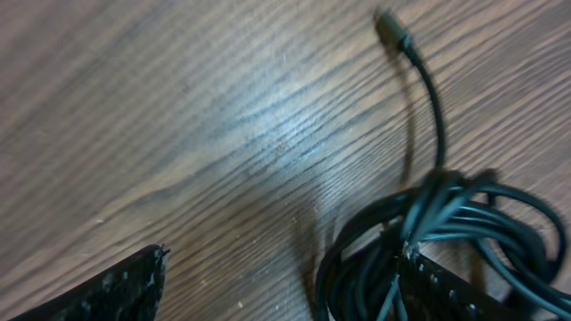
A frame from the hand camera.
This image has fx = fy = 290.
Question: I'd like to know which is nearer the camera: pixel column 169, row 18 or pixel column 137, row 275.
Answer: pixel column 137, row 275

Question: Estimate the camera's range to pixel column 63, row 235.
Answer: 15.4 cm

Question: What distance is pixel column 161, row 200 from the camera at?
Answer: 15.8 cm

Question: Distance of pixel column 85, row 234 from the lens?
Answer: 15.5 cm

